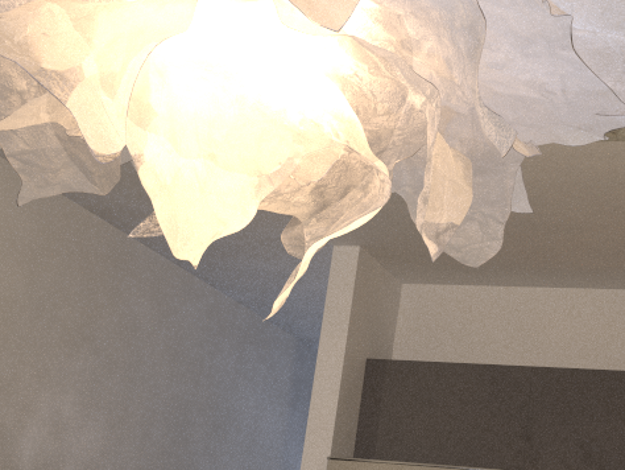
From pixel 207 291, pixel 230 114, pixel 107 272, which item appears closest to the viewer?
pixel 230 114

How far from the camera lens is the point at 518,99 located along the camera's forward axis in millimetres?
1606

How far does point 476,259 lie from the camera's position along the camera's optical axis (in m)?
1.85

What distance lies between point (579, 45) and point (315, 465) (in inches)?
161

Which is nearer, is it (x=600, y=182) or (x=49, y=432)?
(x=600, y=182)

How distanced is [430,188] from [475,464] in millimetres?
4103

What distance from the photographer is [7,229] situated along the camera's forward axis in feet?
17.2

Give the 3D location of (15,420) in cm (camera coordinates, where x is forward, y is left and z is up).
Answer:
(531, 129, -80)

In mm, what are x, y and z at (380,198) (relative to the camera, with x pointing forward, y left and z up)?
(1598, -93, 50)

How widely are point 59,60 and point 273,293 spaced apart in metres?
5.47

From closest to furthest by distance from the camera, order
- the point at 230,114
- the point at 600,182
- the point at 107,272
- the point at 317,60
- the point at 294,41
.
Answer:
the point at 230,114
the point at 294,41
the point at 317,60
the point at 600,182
the point at 107,272

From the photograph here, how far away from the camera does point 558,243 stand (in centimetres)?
519

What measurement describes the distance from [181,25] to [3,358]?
411 cm

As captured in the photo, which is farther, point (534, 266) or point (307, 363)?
point (307, 363)

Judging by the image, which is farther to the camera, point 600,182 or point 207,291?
point 207,291

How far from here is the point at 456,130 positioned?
66.5 inches

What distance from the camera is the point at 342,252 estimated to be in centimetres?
570

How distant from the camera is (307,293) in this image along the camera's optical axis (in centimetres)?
672

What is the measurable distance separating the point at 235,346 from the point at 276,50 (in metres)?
5.72

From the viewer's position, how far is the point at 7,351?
525 centimetres

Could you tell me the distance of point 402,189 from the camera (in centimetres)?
191

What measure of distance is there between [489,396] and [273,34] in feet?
13.7

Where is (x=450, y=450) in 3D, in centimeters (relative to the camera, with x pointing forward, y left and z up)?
(546, -65, -101)
